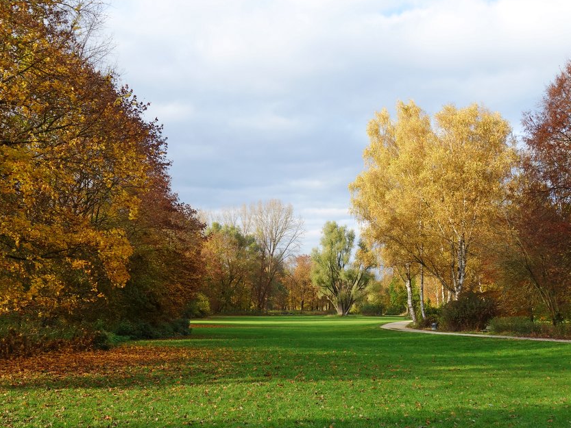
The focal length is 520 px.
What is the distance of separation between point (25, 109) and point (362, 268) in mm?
59589

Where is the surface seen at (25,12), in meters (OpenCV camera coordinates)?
(-4.74, -3.67, 9.68)

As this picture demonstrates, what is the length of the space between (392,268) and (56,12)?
25.9 metres

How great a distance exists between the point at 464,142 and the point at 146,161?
1921 centimetres

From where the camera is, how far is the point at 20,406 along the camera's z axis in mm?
8623

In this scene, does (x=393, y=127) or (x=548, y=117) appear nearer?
(x=548, y=117)

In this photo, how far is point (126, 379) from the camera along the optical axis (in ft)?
38.1

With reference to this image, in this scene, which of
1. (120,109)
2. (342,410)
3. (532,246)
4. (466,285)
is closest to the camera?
(342,410)

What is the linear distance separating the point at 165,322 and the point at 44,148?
54.0 feet

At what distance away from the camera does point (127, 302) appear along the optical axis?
23431mm

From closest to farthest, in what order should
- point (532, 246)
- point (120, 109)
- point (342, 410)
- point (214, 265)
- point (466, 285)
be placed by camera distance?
1. point (342, 410)
2. point (120, 109)
3. point (532, 246)
4. point (466, 285)
5. point (214, 265)

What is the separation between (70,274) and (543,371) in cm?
1449

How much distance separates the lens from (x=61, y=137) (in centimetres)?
1216

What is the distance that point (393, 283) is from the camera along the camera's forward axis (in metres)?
66.2

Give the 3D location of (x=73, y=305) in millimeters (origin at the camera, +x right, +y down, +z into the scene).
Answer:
(-6631, 2853, 16580)

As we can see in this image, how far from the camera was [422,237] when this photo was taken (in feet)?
95.7

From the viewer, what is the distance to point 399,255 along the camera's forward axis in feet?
97.3

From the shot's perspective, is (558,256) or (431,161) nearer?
(558,256)

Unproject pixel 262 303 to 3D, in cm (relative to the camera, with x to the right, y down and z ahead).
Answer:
(-306, 1234, 7178)

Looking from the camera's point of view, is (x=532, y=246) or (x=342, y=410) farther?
(x=532, y=246)

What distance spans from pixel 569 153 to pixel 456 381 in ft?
47.7

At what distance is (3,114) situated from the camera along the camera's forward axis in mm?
10662

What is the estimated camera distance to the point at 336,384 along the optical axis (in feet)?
36.6
